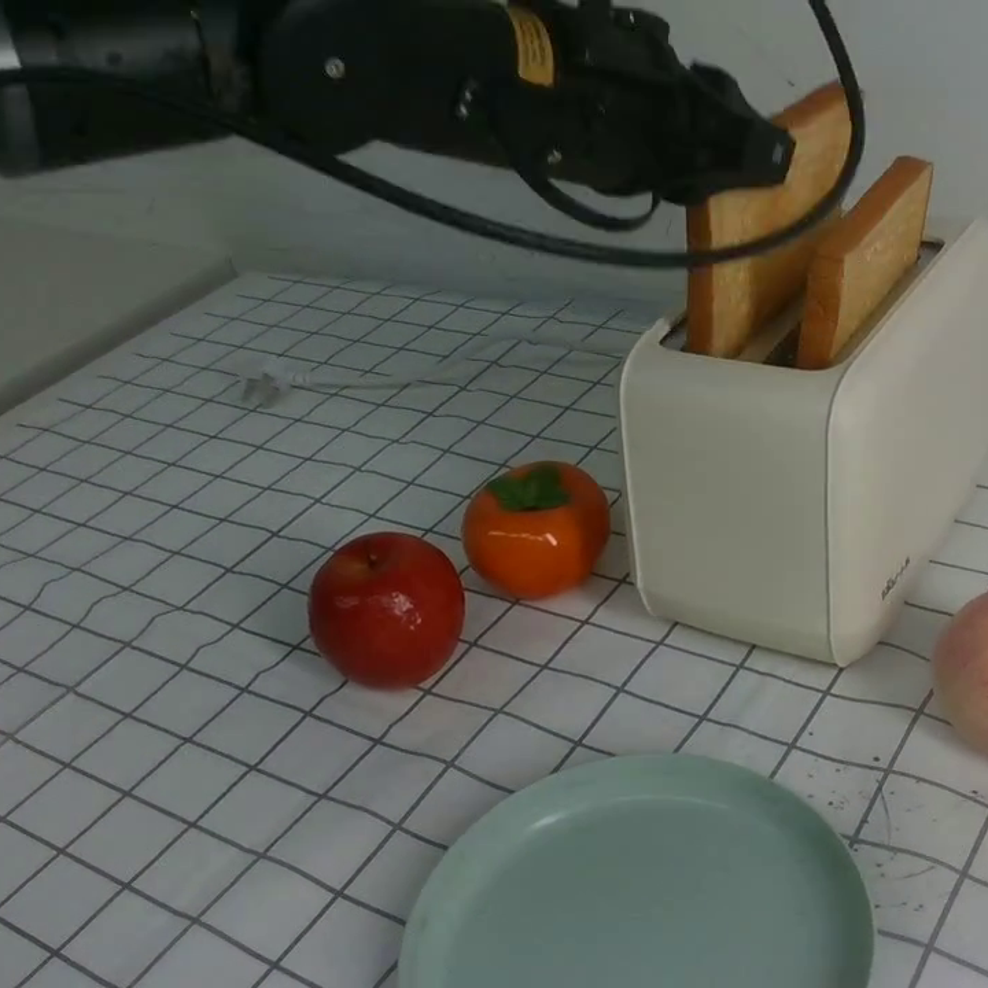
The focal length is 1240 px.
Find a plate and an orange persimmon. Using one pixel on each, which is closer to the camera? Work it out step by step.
Plate: pixel (655, 876), depth ≈ 52.8 cm
Orange persimmon: pixel (538, 509), depth ≈ 68.6 cm
Compare the depths: 52.8 < 68.6
Closer: plate
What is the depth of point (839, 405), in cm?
52.6
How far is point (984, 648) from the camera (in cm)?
52.6
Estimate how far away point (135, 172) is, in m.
1.293
